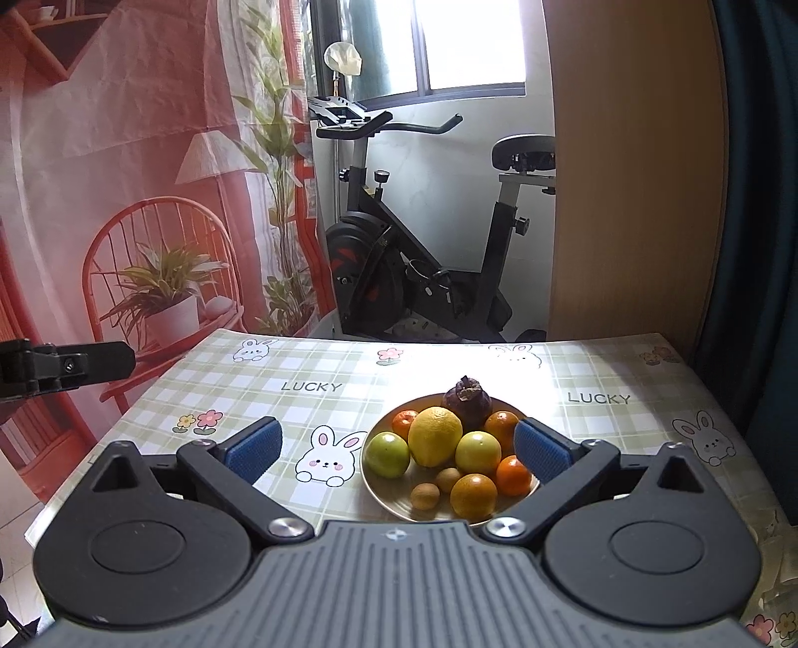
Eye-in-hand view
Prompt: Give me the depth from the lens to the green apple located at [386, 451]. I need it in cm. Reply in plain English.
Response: From the viewpoint of this photo, the green apple located at [386, 451] is 36.0 centimetres away.

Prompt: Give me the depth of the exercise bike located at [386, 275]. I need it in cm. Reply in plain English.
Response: From the viewpoint of this photo, the exercise bike located at [386, 275] is 136.4 centimetres away.

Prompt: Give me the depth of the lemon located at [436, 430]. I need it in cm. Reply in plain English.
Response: From the viewpoint of this photo, the lemon located at [436, 430] is 35.6 centimetres away.

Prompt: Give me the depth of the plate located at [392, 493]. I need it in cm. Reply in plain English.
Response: From the viewpoint of this photo, the plate located at [392, 493] is 35.2 centimetres away.

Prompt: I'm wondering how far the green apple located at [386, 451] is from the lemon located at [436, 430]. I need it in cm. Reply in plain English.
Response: The distance separating the lemon located at [436, 430] and the green apple located at [386, 451] is roughly 5.4 centimetres.

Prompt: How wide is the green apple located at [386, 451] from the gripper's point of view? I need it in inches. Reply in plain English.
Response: The estimated width of the green apple located at [386, 451] is 1.8 inches.

